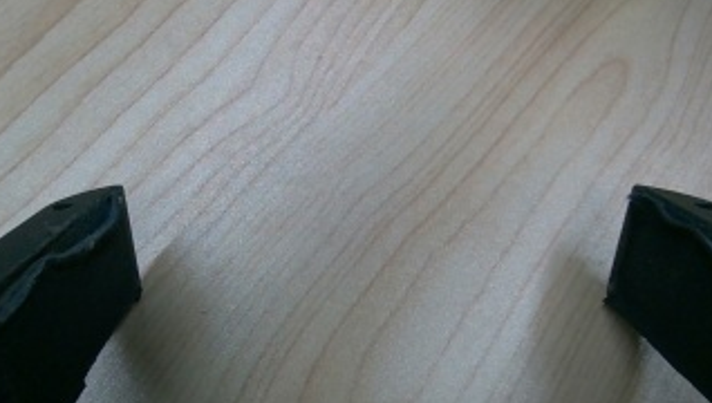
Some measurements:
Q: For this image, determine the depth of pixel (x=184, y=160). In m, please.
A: 0.105 m
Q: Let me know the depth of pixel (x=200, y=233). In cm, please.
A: 9.8 cm
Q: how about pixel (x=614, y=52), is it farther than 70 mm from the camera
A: yep
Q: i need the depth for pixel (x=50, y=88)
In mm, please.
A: 111 mm
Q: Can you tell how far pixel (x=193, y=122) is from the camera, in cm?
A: 10.9 cm
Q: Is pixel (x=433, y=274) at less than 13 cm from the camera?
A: yep
